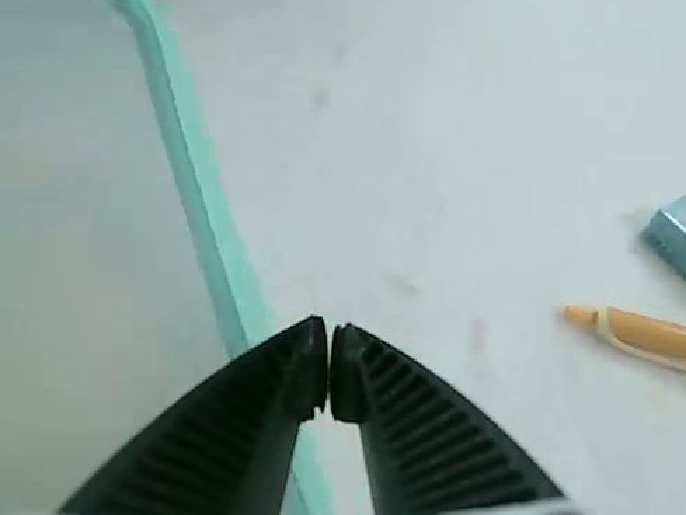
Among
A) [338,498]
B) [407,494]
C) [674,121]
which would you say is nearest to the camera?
[407,494]

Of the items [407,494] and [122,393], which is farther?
[122,393]

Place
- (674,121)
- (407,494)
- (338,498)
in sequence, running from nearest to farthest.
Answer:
(407,494) → (338,498) → (674,121)

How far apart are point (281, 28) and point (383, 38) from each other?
49mm

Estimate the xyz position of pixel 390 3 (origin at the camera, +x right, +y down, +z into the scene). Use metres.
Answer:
(0.023, -0.124, 0.310)

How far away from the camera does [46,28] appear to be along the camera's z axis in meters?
0.299

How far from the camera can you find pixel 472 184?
25.6cm

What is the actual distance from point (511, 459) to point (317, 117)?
0.206 meters

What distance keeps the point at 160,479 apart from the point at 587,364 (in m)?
0.170

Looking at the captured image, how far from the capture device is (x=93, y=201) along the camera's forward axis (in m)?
0.251

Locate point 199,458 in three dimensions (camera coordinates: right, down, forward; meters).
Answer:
(-0.021, 0.029, 0.093)

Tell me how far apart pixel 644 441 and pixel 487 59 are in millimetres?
175

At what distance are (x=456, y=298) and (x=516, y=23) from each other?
0.153m

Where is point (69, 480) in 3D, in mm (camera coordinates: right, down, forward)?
(-84, 69, 200)

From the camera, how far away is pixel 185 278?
235 mm

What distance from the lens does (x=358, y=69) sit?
288 millimetres

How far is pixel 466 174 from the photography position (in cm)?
25.9

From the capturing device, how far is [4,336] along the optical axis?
223 mm

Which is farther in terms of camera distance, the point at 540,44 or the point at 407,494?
the point at 540,44

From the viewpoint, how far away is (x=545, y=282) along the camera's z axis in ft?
0.768

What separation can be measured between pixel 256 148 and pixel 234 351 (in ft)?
0.295

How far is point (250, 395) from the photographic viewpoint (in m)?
0.108
